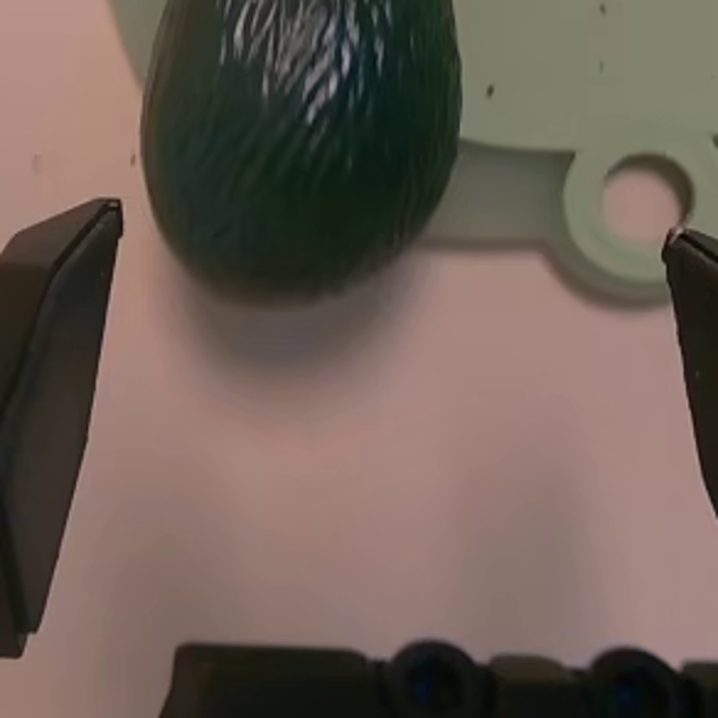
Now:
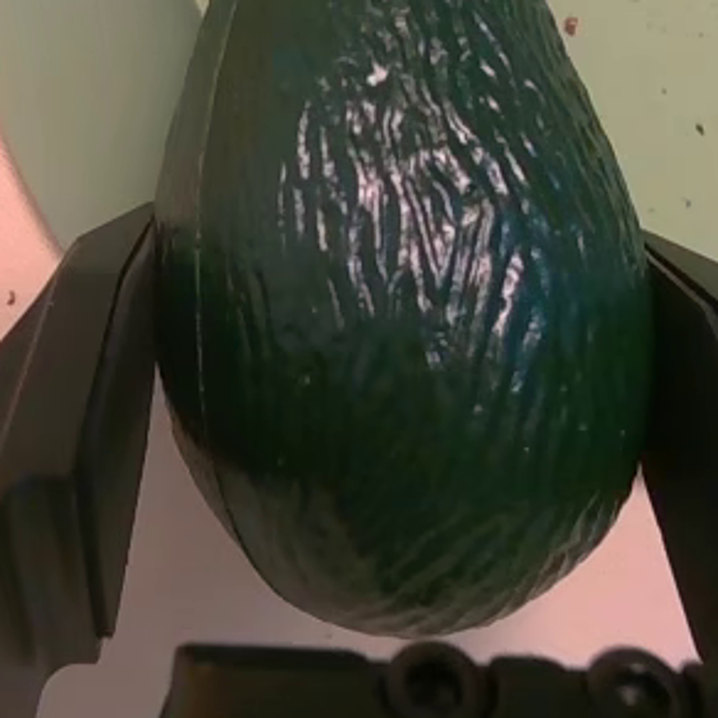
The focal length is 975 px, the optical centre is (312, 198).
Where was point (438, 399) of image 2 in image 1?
[329, 107]
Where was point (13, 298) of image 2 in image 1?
[134, 158]
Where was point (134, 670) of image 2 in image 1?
[223, 446]
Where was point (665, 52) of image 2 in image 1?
out of view
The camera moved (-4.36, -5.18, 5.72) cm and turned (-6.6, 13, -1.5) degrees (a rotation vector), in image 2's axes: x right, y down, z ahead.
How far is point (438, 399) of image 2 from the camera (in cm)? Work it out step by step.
In image 1: (329, 107)
Lens distortion: small
Without the rotation = (329, 107) rotated by (6.6, -13, 1.5) degrees = (107, -14)
Parallax in y = -14 − 399 = -413 px
Pixels from centre = -14 − 198 = -212 px
Depth = (focal length × move down − pixels from centre × move ahead) ÷ parallax = (975 × (-5.18) − (-212) × 5.72) ÷ (-413) = (-5050.5 − (-1212.64)) ÷ (-413) = -3837.86 ÷ (-413) = 9.3 cm
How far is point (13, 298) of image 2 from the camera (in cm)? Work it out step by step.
In image 1: (134, 158)
Lens distortion: small
Without the rotation = (134, 158) rotated by (6.6, -13, 1.5) degrees = (-110, 29)
Parallax in y = 29 − 298 = -269 px
Pixels from centre = 29 − 198 = -169 px
Depth = (focal length × move down − pixels from centre × move ahead) ÷ parallax = (975 × (-5.18) − (-169) × 5.72) ÷ (-269) = (-5050.5 − (-966.68)) ÷ (-269) = -4083.82 ÷ (-269) = 15.2 cm
